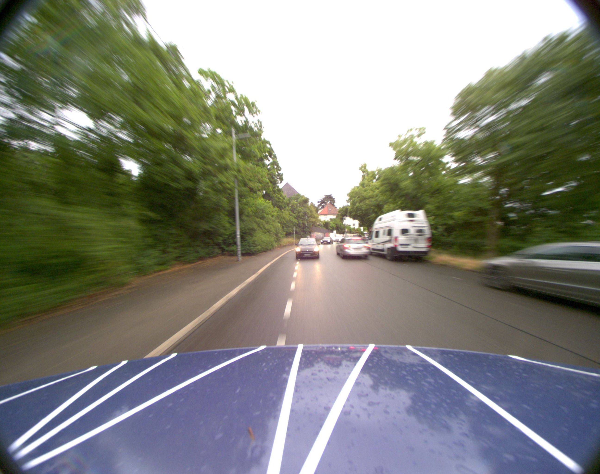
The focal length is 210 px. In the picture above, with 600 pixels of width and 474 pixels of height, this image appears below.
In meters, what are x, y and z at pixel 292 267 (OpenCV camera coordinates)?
(-0.49, 1.54, 11.63)

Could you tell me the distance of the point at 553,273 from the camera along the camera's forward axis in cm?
447

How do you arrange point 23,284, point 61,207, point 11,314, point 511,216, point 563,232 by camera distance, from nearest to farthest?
1. point 11,314
2. point 23,284
3. point 61,207
4. point 563,232
5. point 511,216

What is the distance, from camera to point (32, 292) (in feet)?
14.8

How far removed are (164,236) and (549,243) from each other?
1932 centimetres

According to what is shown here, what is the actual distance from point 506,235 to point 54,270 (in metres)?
22.5

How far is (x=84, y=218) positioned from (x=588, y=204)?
2223 cm

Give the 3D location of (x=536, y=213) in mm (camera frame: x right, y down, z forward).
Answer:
(13942, -1530, 12465)

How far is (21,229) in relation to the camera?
4.29 meters

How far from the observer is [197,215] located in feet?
46.2

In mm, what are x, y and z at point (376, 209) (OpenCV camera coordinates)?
(7938, -3141, 22041)

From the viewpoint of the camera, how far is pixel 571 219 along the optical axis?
37.1ft

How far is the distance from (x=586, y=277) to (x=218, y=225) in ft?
46.0

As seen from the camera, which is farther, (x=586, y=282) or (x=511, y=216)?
(x=511, y=216)

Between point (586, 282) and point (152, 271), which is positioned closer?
point (586, 282)

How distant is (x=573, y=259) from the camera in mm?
4106

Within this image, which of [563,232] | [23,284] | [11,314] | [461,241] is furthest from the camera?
[461,241]

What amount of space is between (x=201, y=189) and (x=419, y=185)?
13404 mm

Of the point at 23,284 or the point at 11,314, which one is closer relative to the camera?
the point at 11,314

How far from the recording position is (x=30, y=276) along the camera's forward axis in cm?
462

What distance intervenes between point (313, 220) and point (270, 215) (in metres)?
20.8

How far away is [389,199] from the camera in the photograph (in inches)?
730

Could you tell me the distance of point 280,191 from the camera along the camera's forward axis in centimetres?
3361
